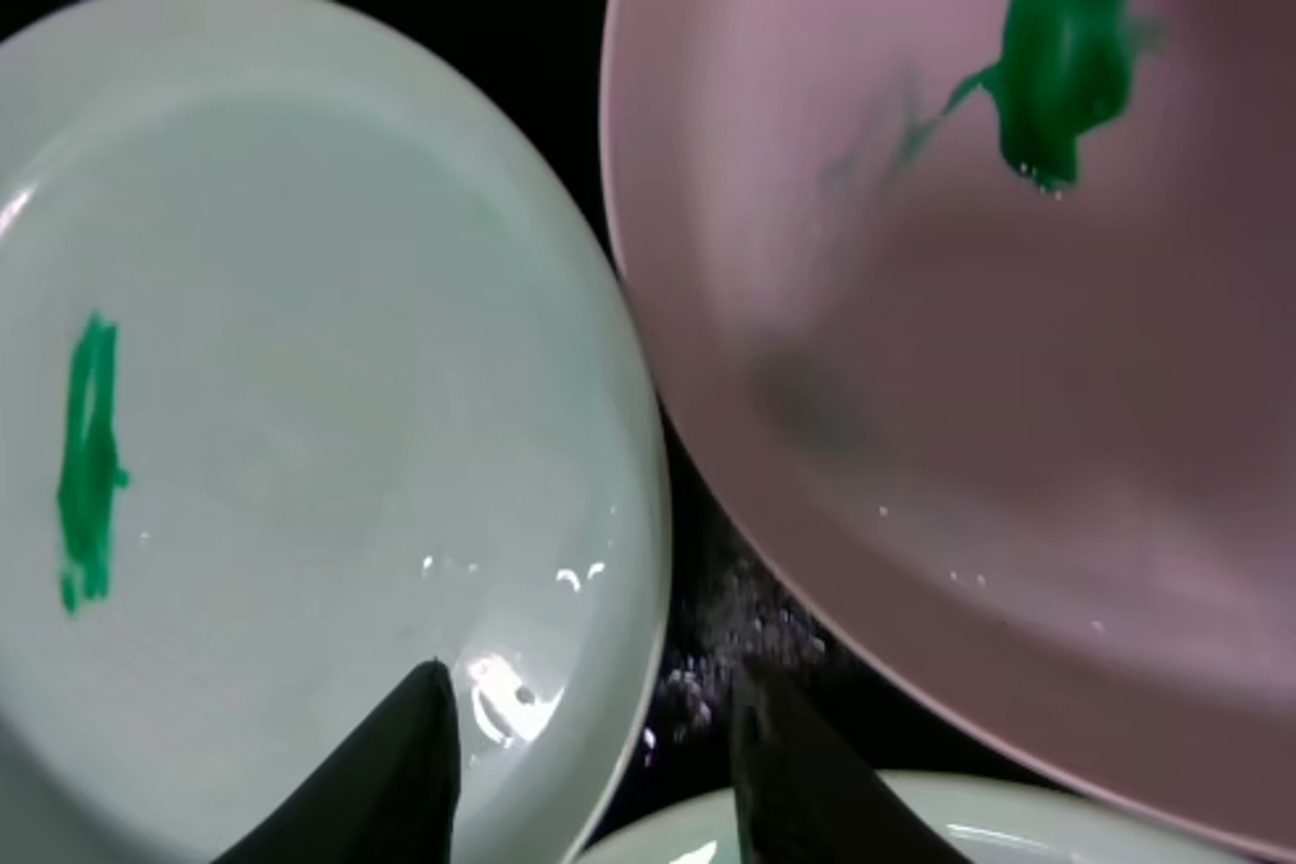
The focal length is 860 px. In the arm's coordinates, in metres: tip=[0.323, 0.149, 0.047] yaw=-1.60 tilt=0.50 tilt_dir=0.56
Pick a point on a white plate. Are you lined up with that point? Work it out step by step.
White plate: at (375, 422)
Spot straight below the gripper: (643, 648)
Gap right in the picture ≈ -0.054 m
Gap up in the picture ≈ 0.032 m
Picture right, in the arm's axes = (cos(yaw), sin(yaw)) = (cos(-1.60), sin(-1.60)) = (-0.029, -1.000)
Picture up, in the arm's axes = (-sin(yaw), cos(yaw)) = (1.000, -0.029)
Move = gap right · picture right + gap up · picture up = -0.054 · (-0.029, -1.000) + 0.032 · (1.000, -0.029) = (0.034, 0.053) m
New position = tip + move = (0.323, 0.149) + (0.034, 0.053) = (0.357, 0.202) m
Distance to move = √(0.034² + 0.053²) = 0.063 m
Lined up (within 0.02 m)? 0.063 ≥ 0.02, so no
